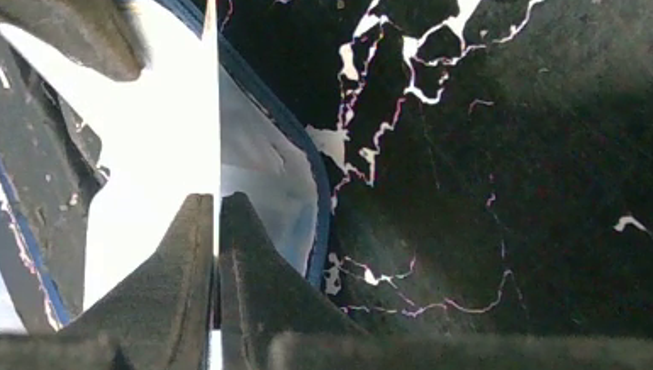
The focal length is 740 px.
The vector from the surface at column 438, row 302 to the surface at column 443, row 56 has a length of 0.05 m.
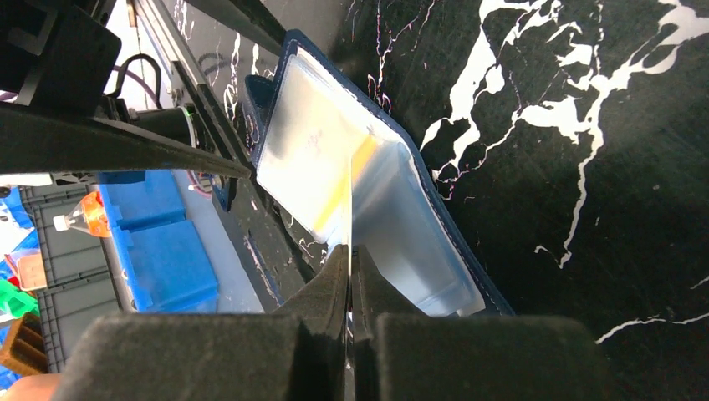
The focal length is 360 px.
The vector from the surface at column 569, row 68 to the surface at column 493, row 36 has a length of 0.03 m.
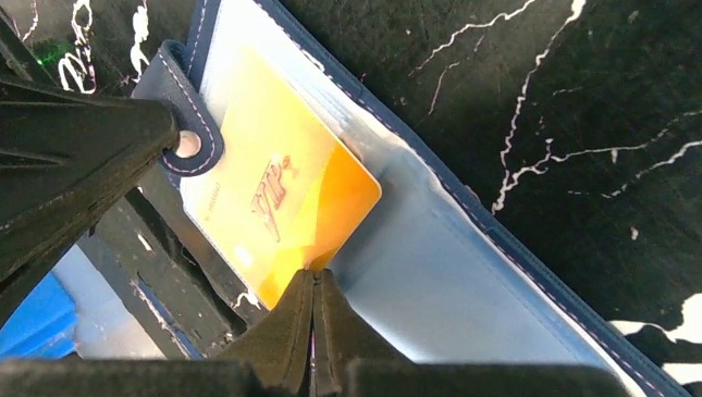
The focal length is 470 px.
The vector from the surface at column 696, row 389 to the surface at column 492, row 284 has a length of 0.05 m.
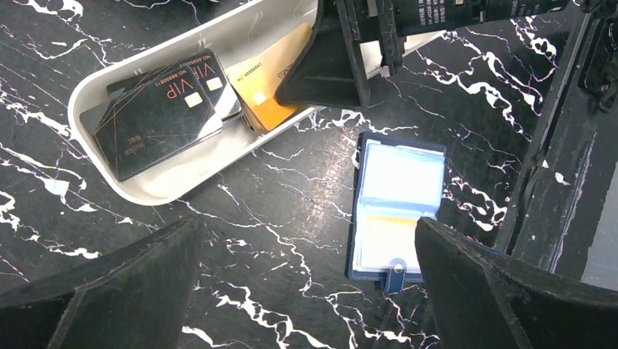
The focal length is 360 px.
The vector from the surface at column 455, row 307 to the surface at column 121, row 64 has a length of 0.26 m.
